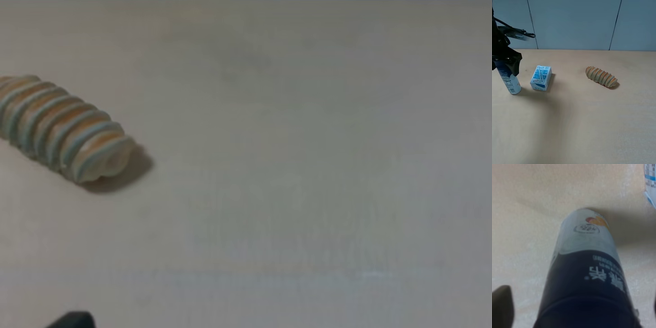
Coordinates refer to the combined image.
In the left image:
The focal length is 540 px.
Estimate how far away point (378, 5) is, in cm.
63.5
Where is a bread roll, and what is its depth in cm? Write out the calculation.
Position in the image: (64, 136)
Opposite edges: (40, 163), (76, 97)
Span in pixels = √((76 - 40)² + (163 - 97)²) = 75 px
True span ≈ 6.0 cm
Depth = focal length · true span / span in pixels = 540 · 6.0 / 75 = 43.2 cm
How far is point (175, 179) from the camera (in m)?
0.45
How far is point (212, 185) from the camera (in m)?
0.44
